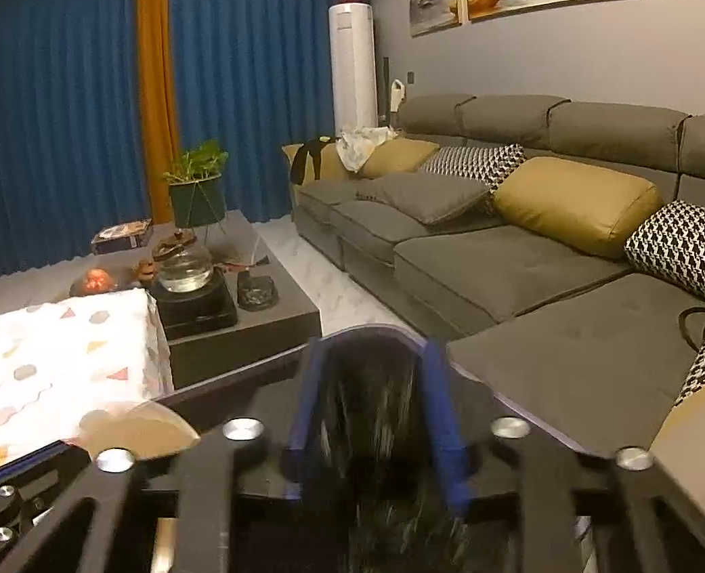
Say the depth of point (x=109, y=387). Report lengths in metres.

0.348 metres

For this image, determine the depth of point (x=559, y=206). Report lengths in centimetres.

128.3 centimetres

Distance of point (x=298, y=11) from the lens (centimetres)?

275.7 centimetres

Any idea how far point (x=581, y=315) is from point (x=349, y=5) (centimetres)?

282.1 centimetres

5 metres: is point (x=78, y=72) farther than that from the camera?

no

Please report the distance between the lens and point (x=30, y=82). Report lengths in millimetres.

2101 millimetres

